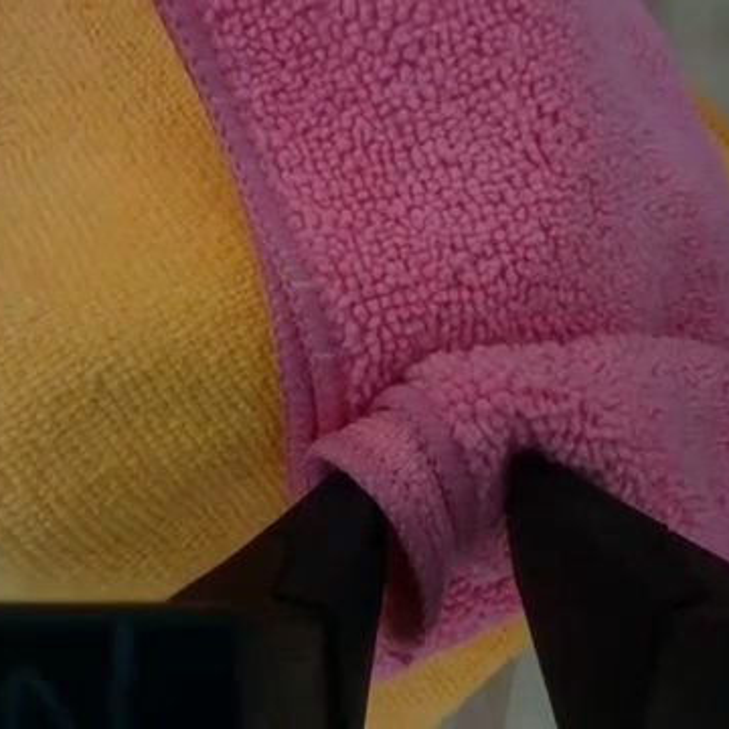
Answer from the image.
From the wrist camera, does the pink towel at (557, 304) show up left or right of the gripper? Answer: Right.
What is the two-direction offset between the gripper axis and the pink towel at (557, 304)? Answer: Right 0.018 m; up 0.027 m.
